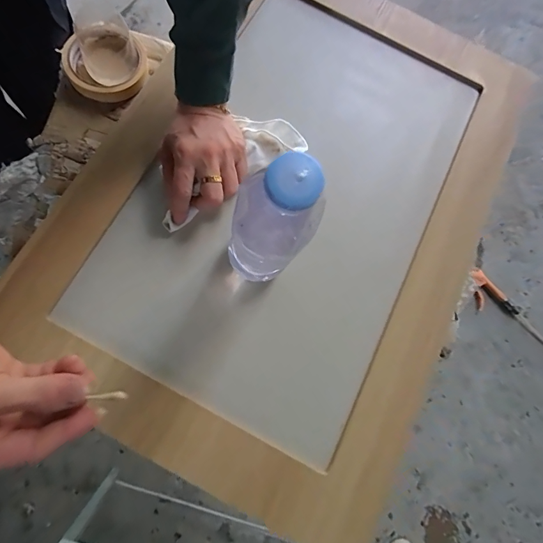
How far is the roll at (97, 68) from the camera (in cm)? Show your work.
Endpoints: (61, 63), (147, 63)
Real span ≈ 10.1 cm
Span in pixels = 147 - 61 = 86 px
Focal length ≈ 360 px
Distance from the camera = focal length * real span / span in pixels = 360 * 10.1 / 86 = 42.3 cm
